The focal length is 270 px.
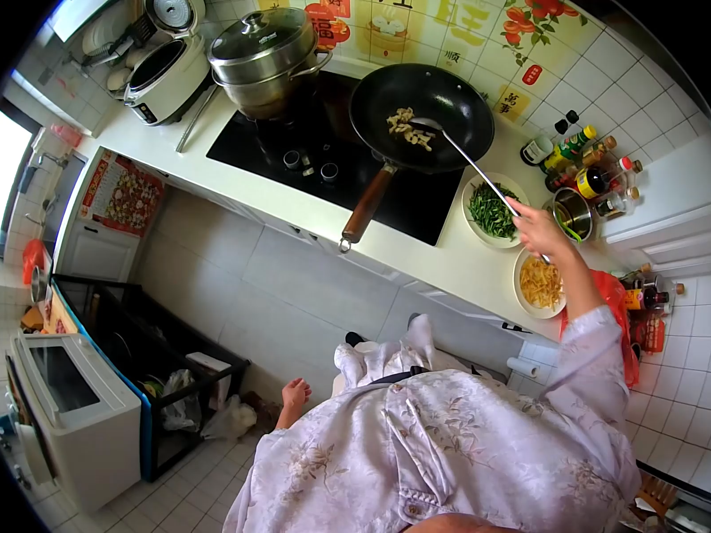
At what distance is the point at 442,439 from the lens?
8.37 inches

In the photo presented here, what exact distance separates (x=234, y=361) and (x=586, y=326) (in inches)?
58.63

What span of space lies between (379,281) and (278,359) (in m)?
0.665

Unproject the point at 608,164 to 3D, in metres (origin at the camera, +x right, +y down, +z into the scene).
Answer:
(0.664, -0.288, 0.453)

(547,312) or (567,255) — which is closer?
(567,255)

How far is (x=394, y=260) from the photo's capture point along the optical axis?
25.61 inches

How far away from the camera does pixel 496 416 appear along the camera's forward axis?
213 millimetres

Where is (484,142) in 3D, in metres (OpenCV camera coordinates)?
(0.306, -0.305, 0.561)

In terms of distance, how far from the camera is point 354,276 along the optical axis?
4.257 feet

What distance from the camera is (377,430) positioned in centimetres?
25.2

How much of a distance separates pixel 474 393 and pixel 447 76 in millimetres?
689

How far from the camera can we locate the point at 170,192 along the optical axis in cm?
131.5

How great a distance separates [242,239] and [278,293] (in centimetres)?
35.1

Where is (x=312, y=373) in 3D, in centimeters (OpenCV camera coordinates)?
(-22.9, 54.8, 132.8)

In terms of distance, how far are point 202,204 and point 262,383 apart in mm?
1030

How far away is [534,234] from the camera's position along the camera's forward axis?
1.144 ft

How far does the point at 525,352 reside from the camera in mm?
1174

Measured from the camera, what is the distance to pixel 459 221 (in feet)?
2.013

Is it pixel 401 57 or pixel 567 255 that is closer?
pixel 567 255

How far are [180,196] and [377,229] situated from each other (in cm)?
132.2
